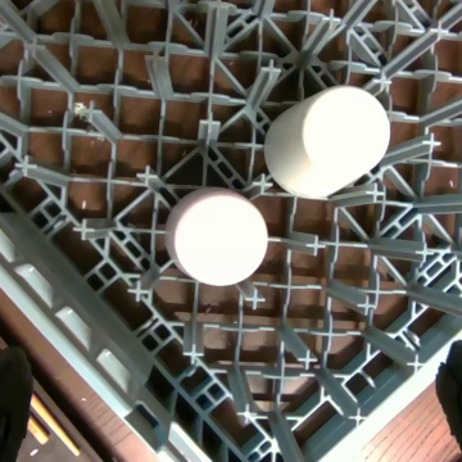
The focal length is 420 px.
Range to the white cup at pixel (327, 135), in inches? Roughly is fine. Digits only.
10
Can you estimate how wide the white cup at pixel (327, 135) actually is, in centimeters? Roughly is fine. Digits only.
6
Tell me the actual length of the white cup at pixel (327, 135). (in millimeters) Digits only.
90
